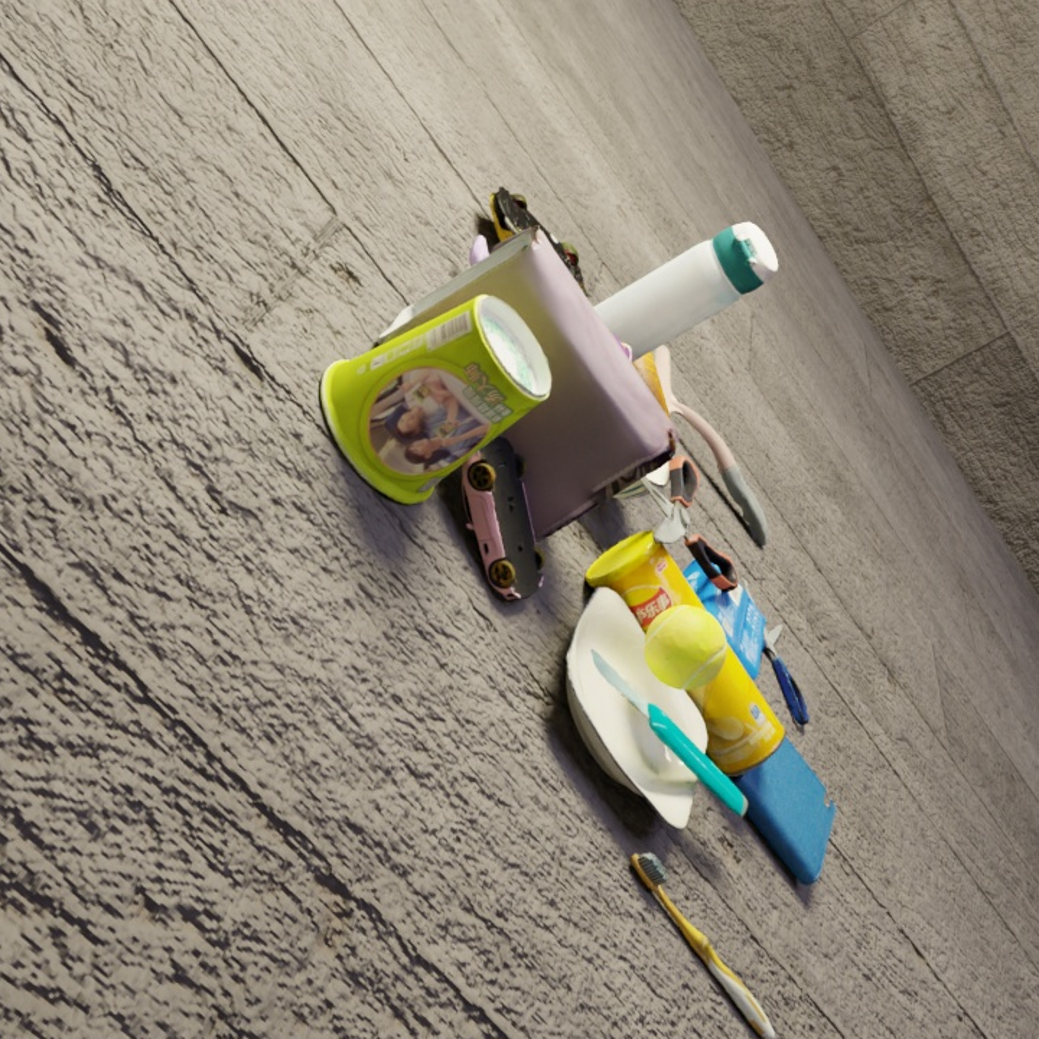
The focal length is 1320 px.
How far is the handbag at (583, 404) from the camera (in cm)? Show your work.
Edge pixels: (454, 277), (608, 491)
True span across the line of sight ≈ 19.9 cm
Span in the image = √((608 − 454)² + (491 − 277)²) = 264 px
Depth = focal length × true span / span in the image = 1320 × 19.9 / 264 = 99.5 cm
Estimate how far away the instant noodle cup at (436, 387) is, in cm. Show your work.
Edge pixels: (346, 459), (519, 314)
True span across the line of sight ≈ 15.1 cm
Span in the image = √((519 − 346)² + (459 − 314)²) = 226 px
Depth = focal length × true span / span in the image = 1320 × 15.1 / 226 = 88.2 cm
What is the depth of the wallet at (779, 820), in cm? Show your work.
Edge pixels: (739, 775), (818, 878)
True span across the line of sight ≈ 11.7 cm
Span in the image = √((818 − 739)² + (878 − 775)²) = 130 px
Depth = focal length × true span / span in the image = 1320 × 11.7 / 130 = 118.8 cm
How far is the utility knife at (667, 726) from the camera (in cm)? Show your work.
Edge pixels: (592, 654), (746, 813)
True span across the line of sight ≈ 16.7 cm
Span in the image = √((746 − 592)² + (813 − 654)²) = 221 px
Depth = focal length × true span / span in the image = 1320 × 16.7 / 221 = 99.7 cm
